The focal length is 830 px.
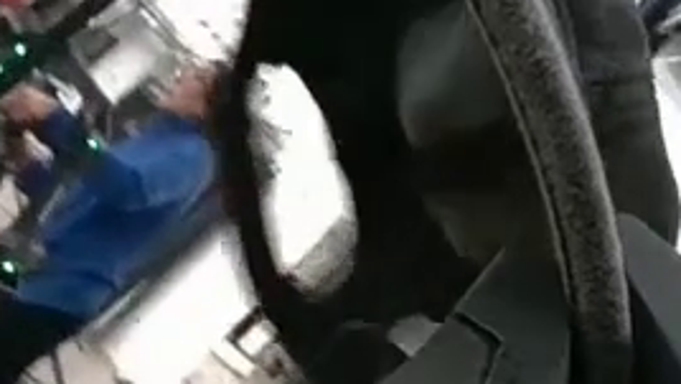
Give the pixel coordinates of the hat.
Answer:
(430,36)

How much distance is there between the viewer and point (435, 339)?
0.229ft

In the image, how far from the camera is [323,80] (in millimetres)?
160

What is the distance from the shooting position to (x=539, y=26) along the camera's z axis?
6.8 cm

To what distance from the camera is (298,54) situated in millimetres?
161

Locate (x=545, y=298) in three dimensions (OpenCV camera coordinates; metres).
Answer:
(0.019, 0.010, 0.076)

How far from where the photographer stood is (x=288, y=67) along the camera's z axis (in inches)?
6.42

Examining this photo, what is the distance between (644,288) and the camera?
76 millimetres

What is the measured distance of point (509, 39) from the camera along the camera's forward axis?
68 mm

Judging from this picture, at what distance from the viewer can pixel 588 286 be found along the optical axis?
7.4cm

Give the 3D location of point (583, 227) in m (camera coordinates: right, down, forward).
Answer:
(0.022, 0.003, 0.073)
